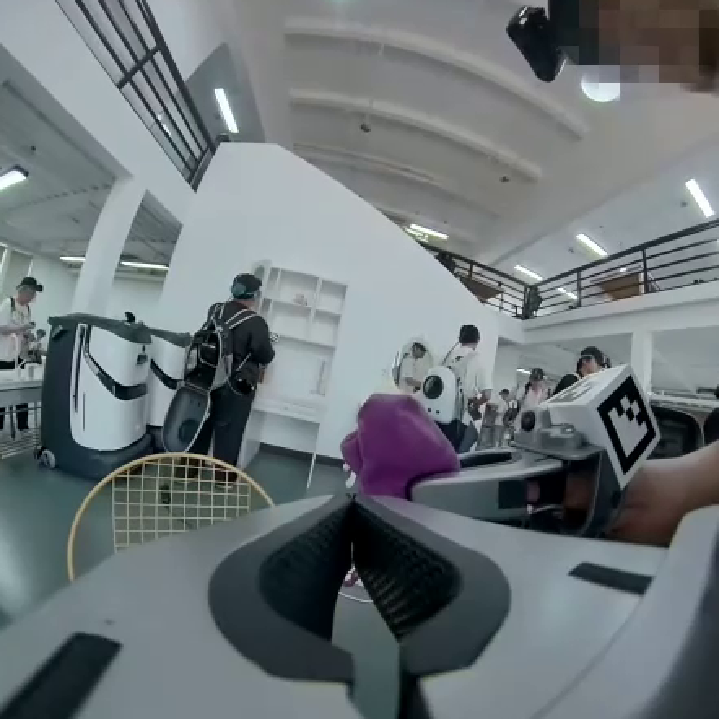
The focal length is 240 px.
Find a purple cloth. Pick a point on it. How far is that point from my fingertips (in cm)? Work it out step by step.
Where the fingertips would meet: at (367, 486), depth ≈ 11.0 cm
Purple cloth: at (397, 446), depth ≈ 15.8 cm
Ahead = object depth − fingertip depth = 15.8 − 11.0 = 4.8 cm
Right of the fingertips ≈ 2.4 cm
Down from the fingertips ≈ -0.5 cm
Straight-line distance = √(ahead² + right² + down²) = √(4.8² + 2.4² + (-0.5)²) = 5.4 cm
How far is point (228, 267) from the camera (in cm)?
240.1
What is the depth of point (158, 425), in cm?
179.7
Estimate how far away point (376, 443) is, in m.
0.162
